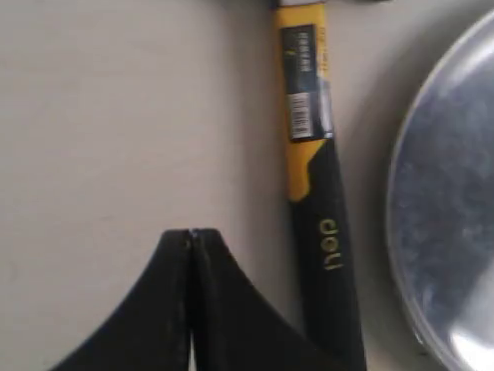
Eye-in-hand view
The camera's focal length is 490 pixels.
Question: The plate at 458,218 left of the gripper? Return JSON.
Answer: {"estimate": false}

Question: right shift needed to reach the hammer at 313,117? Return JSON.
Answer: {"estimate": true}

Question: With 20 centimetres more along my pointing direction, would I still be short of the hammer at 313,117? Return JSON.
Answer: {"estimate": false}

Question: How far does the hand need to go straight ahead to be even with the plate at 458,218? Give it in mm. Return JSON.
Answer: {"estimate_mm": 158}

